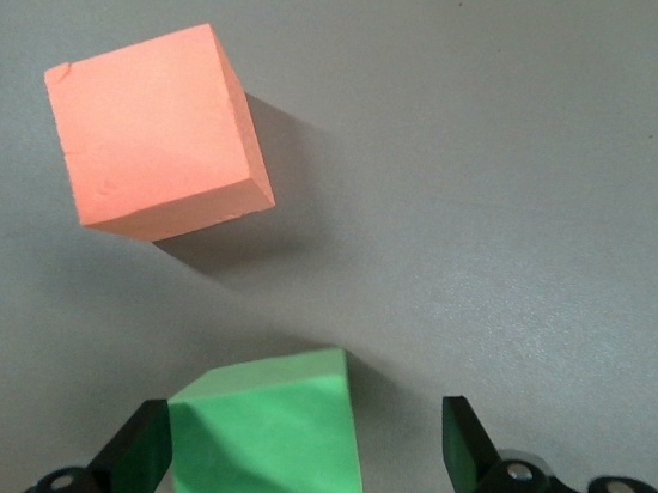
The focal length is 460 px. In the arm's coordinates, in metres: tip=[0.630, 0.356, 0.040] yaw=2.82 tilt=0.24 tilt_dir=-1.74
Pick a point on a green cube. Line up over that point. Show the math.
Green cube: pixel (264, 446)
Where the gripper would land: (307, 406)
Gap right in the image ≈ -0.012 m
Gap up in the image ≈ -0.008 m
Image right, in the arm's axes = (cos(yaw), sin(yaw)) = (cos(2.82), sin(2.82)) = (-0.949, 0.316)
Image up, in the arm's axes = (-sin(yaw), cos(yaw)) = (-0.316, -0.949)
Move = gap right × image right + gap up × image up = -0.012 × (-0.949, 0.316) + (-0.008) × (-0.316, -0.949) = (0.014, 0.004) m
New position = tip + move = (0.630, 0.356) + (0.014, 0.004) = (0.644, 0.360) m
Distance to move = √(0.014² + 0.004²) = 0.015 m
Lined up before the move (within 0.02 m)? 0.015 < 0.02, so yes
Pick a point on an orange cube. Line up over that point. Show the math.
Orange cube: pixel (154, 132)
Where the gripper would land: (307, 406)
Gap right in the image ≈ -0.051 m
Gap up in the image ≈ 0.096 m
Image right, in the arm's axes = (cos(yaw), sin(yaw)) = (cos(2.82), sin(2.82)) = (-0.949, 0.316)
Image up, in the arm's axes = (-sin(yaw), cos(yaw)) = (-0.316, -0.949)
Move = gap right × image right + gap up × image up = -0.051 × (-0.949, 0.316) + 0.096 × (-0.316, -0.949) = (0.018, -0.107) m
New position = tip + move = (0.630, 0.356) + (0.018, -0.107) = (0.648, 0.249) m
Distance to move = √(0.018² + (-0.107)²) = 0.109 m
Lined up before the move (within 0.02 m)? 0.109 ≥ 0.02, so no
